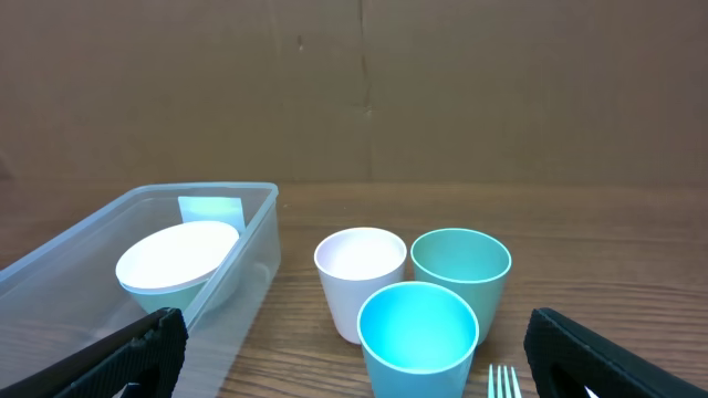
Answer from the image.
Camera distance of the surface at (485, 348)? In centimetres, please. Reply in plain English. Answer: The surface at (485, 348) appears at a camera distance of 30.6 centimetres.
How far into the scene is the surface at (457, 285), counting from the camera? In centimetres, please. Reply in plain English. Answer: In camera coordinates, the surface at (457, 285) has a depth of 25.9 centimetres.
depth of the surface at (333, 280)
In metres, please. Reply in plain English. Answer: The distance between the lens and the surface at (333, 280) is 0.281 metres.
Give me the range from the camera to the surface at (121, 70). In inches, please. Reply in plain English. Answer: In camera coordinates, the surface at (121, 70) has a depth of 25.1 inches.
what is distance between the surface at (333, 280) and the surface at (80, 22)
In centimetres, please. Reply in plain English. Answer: The surface at (333, 280) and the surface at (80, 22) are 66.9 centimetres apart.
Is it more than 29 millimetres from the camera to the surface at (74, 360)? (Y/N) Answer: Y
